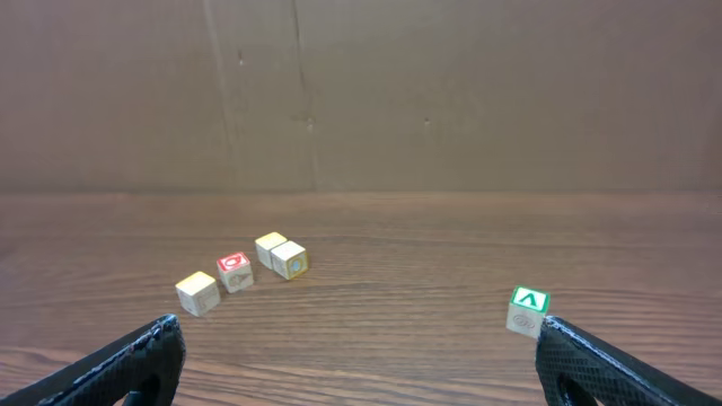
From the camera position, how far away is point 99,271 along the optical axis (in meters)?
0.471

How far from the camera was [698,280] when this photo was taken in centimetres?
37.9

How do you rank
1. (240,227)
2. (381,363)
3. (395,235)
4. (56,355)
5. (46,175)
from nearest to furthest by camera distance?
(381,363), (56,355), (395,235), (240,227), (46,175)

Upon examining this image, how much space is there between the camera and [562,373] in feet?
0.273

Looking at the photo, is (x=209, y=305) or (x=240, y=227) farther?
(x=240, y=227)

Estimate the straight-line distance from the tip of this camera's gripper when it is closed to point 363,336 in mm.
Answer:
263

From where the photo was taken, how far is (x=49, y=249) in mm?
530

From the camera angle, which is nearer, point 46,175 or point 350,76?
point 350,76

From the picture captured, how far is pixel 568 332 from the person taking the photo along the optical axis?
0.082 m

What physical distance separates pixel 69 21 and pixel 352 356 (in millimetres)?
704

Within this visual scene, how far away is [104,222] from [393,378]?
55.2 cm

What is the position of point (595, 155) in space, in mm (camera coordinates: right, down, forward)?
(367, -72, 562)

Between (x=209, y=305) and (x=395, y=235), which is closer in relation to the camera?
(x=209, y=305)

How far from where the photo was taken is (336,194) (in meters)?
0.642

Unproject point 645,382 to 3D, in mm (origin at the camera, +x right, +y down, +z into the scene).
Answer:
(48, 31, 61)

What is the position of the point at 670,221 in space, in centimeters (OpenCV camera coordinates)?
(41.8, 2.7, 48.5)

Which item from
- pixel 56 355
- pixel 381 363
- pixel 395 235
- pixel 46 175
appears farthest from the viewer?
pixel 46 175

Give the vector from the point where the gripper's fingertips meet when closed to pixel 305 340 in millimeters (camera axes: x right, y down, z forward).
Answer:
(-49, 95, 247)

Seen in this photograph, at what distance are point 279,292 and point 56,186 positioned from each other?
65.0 cm

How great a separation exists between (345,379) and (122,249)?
15.63 inches

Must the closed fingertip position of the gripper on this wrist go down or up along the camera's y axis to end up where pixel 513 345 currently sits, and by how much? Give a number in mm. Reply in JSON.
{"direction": "down", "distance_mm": 92}

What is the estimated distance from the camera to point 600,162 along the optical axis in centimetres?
56.5

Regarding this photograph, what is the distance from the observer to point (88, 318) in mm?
389

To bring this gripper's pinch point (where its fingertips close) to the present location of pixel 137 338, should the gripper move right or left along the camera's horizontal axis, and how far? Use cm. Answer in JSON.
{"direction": "left", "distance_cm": 4.6}

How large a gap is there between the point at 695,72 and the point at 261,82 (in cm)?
62.8

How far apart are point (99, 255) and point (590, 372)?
1.957ft

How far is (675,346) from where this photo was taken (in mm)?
306
